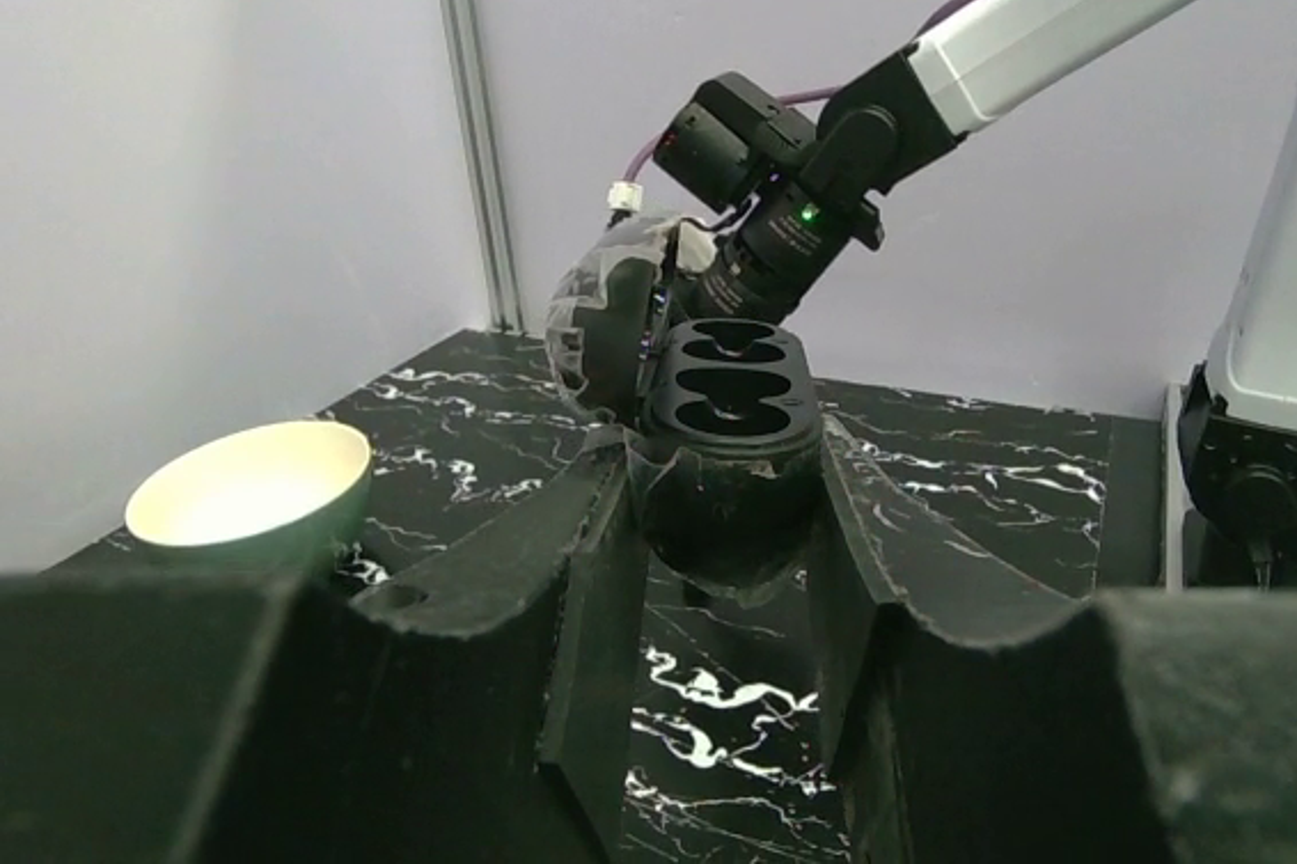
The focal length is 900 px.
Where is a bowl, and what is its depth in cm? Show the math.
Location: (248, 480)
Edges: (134, 495), (367, 495)
Size in pixels = 367 - 134 = 233 px
Real size ≈ 15.4 cm
Distance = focal length × real size / size in pixels = 900 × 15.4 / 233 = 59.5 cm
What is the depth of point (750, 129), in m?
0.484
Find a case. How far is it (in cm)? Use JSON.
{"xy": [739, 383], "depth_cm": 13.8}
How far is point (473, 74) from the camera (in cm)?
97.1
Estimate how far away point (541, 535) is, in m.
0.092
